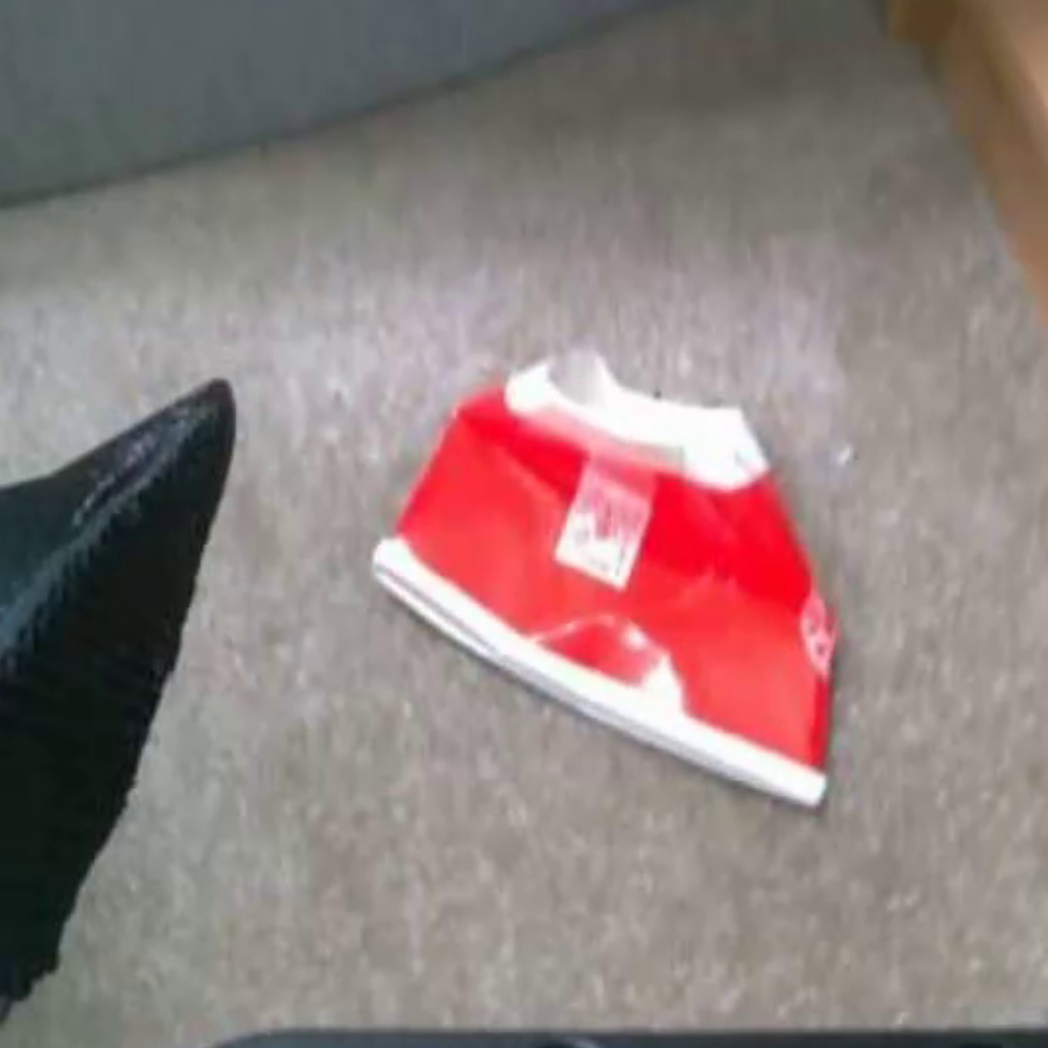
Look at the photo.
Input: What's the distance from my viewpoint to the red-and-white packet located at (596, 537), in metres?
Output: approx. 0.344 metres
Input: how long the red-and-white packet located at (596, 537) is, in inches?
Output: approx. 6.0 inches
